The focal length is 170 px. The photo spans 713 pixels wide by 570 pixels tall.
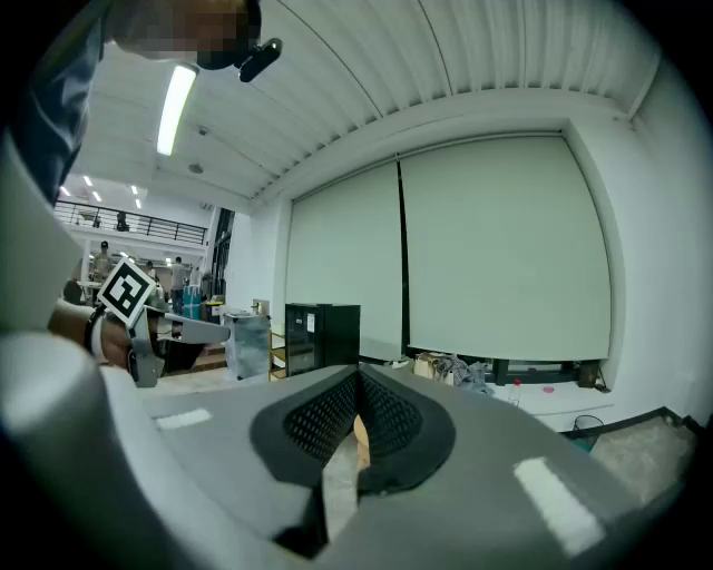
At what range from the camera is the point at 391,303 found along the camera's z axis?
1448 millimetres

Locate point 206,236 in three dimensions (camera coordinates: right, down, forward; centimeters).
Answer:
(-606.7, -179.4, 513.6)

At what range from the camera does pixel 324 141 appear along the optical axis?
1.589 m

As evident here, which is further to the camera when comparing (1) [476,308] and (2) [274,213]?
(2) [274,213]

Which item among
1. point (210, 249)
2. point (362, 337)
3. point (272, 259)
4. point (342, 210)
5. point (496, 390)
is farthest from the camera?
point (210, 249)

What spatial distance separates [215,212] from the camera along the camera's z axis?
502.9 cm

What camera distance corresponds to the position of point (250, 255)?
257.3 centimetres

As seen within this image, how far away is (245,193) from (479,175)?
11.038 feet

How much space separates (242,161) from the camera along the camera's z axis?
168.5 cm

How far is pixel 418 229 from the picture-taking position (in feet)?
4.501

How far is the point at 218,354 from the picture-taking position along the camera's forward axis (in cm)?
200.3

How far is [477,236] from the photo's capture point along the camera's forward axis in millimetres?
1116

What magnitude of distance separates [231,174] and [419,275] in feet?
9.528

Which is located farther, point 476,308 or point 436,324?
point 436,324

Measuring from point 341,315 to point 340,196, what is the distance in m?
1.469

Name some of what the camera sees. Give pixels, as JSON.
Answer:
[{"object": "table", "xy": [359, 438]}]

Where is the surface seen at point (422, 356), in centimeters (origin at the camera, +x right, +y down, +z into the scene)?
(48.1, 57.6, 117.9)

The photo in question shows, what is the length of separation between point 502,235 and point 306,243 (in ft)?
6.752
